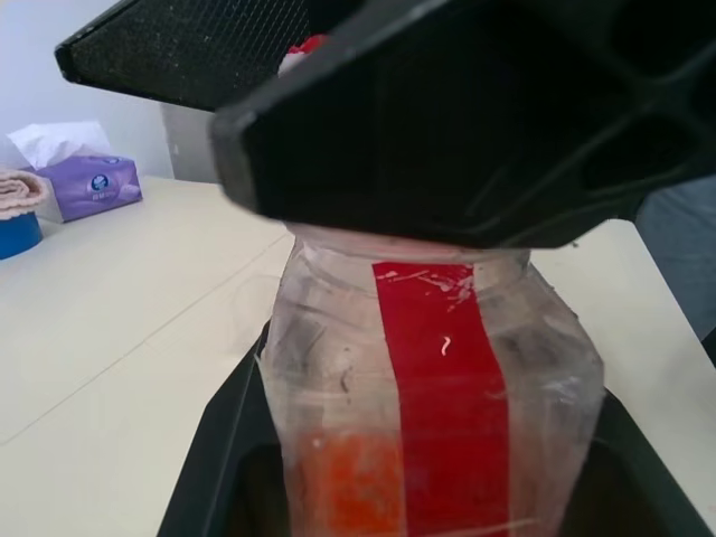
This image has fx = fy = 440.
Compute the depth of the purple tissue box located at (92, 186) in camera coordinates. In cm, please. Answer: 58 centimeters from the camera.
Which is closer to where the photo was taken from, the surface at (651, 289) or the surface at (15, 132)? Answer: The surface at (651, 289), by the look of it.
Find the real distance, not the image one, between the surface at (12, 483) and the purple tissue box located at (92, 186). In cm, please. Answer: About 46 centimeters.
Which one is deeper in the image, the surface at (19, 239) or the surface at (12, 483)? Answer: I'd go with the surface at (19, 239).
